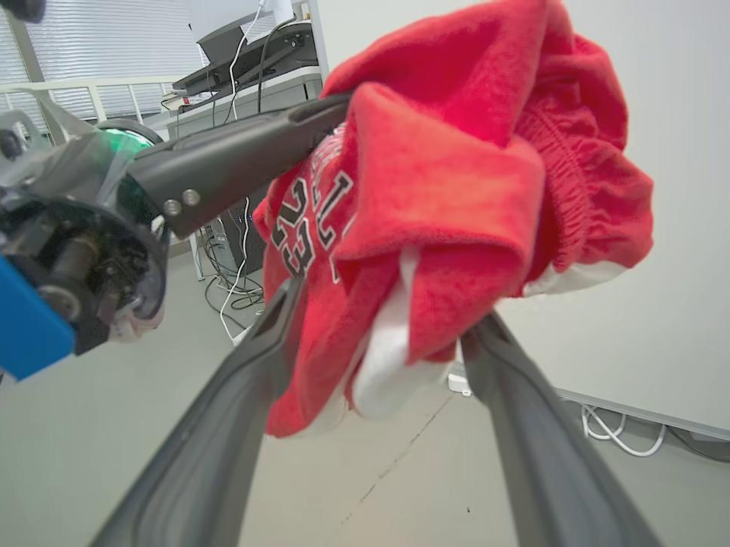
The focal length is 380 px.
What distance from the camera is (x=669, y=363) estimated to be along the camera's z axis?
0.56 meters

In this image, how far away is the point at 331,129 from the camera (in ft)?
0.39

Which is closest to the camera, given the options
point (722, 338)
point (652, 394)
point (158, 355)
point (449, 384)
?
point (722, 338)

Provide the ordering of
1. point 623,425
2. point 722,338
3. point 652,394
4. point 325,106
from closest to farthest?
point 325,106
point 722,338
point 652,394
point 623,425

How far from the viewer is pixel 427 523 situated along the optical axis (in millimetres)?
597

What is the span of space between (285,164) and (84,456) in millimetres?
1192

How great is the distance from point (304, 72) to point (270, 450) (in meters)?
0.88

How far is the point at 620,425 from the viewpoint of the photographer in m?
0.69

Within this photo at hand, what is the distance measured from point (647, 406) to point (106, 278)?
793 millimetres

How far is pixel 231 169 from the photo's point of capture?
10.7cm

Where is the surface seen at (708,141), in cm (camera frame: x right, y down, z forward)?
(43.7, -16.9, 43.7)

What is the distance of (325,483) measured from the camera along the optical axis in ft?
2.34

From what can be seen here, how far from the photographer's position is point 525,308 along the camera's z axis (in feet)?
2.24

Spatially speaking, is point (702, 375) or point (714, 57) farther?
point (702, 375)

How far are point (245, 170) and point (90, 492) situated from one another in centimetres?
106.3

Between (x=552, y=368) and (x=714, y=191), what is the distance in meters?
0.40

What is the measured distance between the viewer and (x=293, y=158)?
0.12m

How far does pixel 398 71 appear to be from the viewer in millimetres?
106

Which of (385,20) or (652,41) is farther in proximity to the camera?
(385,20)

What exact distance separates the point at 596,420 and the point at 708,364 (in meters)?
0.24

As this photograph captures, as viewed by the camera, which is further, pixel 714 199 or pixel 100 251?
pixel 714 199

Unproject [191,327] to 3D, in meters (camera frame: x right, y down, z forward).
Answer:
(-0.694, 0.214, 1.516)

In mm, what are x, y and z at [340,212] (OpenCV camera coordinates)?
(-7, -18, 108)
